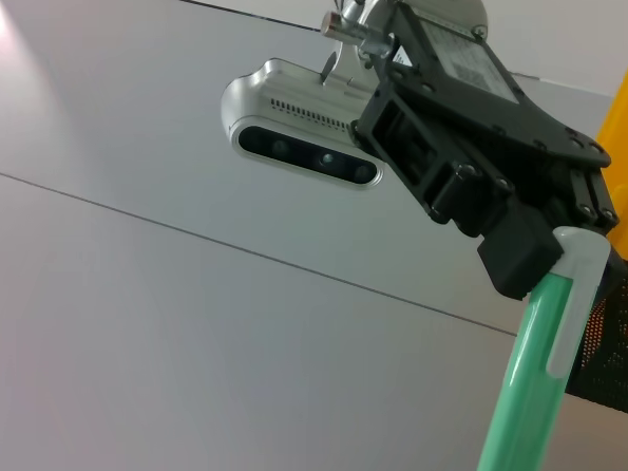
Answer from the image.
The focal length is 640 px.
What is the depth value of the point at x=76, y=404?
564 millimeters
Would you say the point at x=240, y=237 or the point at x=373, y=419 is farther from the camera?
The point at x=240, y=237
So how far away from us is the point at x=204, y=68 in this picture?
891 millimeters
How much distance separates the camera from the point at x=389, y=282?
652 millimeters
Which is nearer to the camera, would you say: the point at x=215, y=133 or the point at x=279, y=441?
The point at x=279, y=441
